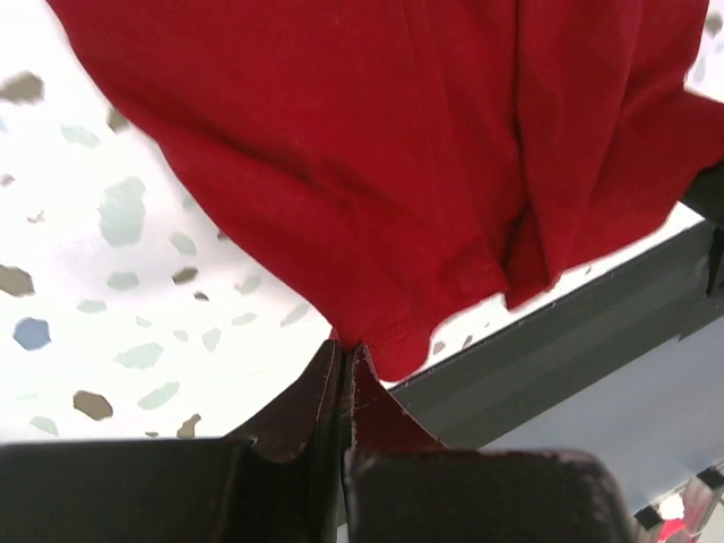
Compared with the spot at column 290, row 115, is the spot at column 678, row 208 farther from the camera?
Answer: Yep
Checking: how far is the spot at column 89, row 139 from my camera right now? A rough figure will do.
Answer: It's 14 centimeters away.
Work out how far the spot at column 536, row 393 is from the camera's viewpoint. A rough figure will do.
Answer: Estimated at 33 centimeters.
